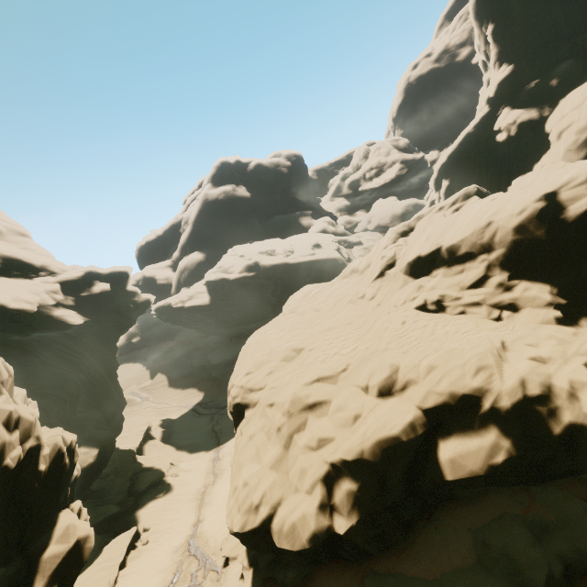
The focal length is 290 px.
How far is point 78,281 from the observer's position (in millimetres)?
30094

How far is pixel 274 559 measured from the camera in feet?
38.9

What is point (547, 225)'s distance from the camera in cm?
1183

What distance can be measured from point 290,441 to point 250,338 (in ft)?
35.1

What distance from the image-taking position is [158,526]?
68.2ft

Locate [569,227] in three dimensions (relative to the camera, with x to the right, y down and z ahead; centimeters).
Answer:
(1074, -256, 1144)

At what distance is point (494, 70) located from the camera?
3922 centimetres

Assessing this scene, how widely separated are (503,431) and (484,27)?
5171 centimetres

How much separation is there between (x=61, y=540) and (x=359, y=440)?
11.5 metres

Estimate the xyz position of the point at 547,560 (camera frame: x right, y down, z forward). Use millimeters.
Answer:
(7169, 7558, 8297)

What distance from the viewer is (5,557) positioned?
9758mm

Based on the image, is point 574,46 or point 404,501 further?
point 574,46

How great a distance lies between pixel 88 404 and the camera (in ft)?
86.0

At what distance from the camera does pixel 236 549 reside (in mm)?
14531

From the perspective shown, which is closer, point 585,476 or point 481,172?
point 585,476

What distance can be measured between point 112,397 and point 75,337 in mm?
6790

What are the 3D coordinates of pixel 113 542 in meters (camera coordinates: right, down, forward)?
(-11.59, 16.01, 18.88)

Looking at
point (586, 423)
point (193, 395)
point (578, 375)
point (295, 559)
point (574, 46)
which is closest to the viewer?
point (586, 423)

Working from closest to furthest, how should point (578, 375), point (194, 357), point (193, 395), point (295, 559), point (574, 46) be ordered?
point (578, 375)
point (295, 559)
point (574, 46)
point (193, 395)
point (194, 357)

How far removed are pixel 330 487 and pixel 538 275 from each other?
38.2 feet

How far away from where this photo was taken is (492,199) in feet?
49.7

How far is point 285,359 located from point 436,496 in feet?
28.3
